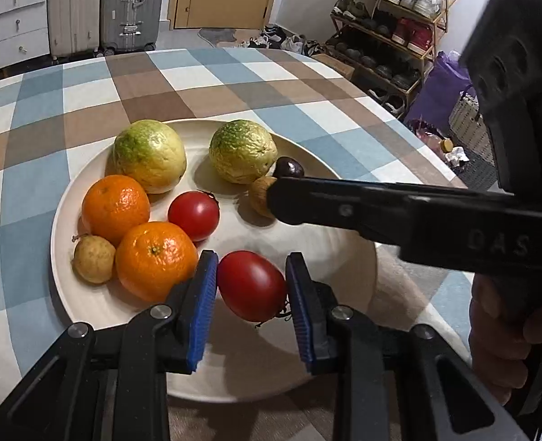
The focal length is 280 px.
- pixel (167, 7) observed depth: 60.6 inches.
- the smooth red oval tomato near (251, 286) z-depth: 4.3 inches.
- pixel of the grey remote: No grey remote visible.
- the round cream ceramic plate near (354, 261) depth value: 7.0 inches.
